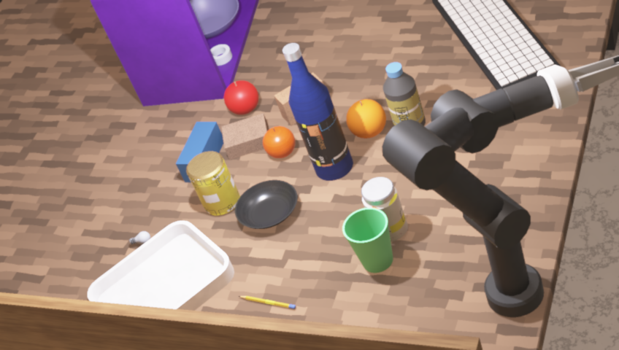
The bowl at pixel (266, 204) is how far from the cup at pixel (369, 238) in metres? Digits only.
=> 0.3
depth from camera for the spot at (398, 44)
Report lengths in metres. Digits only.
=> 2.5
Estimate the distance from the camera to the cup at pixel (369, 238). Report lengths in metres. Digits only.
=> 2.1
